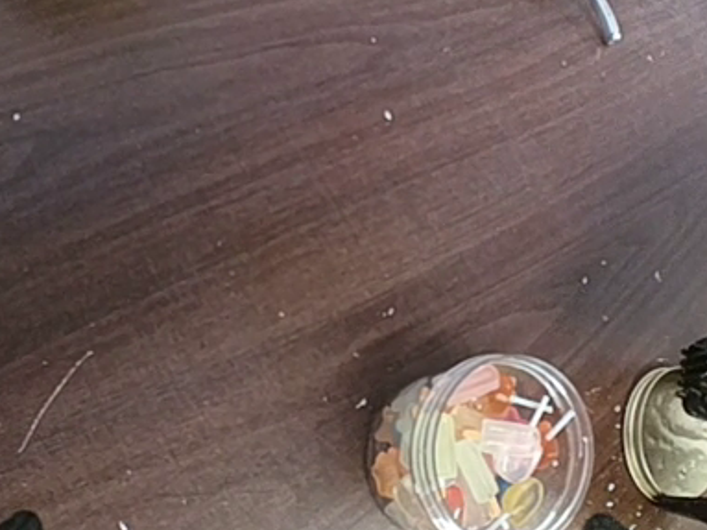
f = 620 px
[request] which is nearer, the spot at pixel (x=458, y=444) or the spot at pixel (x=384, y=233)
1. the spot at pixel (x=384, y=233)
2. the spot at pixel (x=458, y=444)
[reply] 2. the spot at pixel (x=458, y=444)
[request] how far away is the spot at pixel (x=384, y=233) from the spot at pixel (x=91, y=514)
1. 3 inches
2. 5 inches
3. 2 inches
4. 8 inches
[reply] 4. 8 inches
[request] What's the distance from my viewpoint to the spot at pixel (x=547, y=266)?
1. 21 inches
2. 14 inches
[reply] 2. 14 inches
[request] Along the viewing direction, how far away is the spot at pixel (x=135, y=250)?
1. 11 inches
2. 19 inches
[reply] 1. 11 inches
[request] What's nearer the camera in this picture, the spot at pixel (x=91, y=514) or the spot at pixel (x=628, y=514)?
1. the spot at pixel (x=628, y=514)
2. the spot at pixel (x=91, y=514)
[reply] 2. the spot at pixel (x=91, y=514)
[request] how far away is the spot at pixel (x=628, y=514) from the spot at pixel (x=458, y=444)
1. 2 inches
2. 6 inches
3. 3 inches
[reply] 2. 6 inches
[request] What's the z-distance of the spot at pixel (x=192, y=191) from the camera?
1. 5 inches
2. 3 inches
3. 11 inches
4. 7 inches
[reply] 3. 11 inches
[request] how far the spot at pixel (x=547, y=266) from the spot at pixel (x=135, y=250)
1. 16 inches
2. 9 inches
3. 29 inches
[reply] 2. 9 inches
